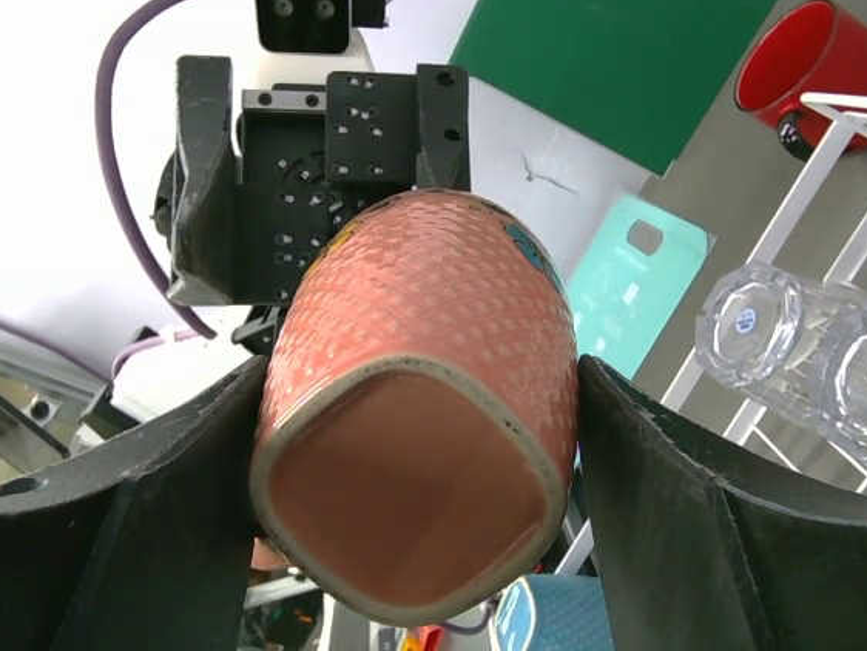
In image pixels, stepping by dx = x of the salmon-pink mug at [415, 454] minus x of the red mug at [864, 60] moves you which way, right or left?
left
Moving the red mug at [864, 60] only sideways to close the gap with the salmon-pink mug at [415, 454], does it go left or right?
left
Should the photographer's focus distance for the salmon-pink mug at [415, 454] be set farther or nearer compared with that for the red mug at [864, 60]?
nearer
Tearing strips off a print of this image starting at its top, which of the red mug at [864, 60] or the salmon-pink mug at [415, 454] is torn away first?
the red mug
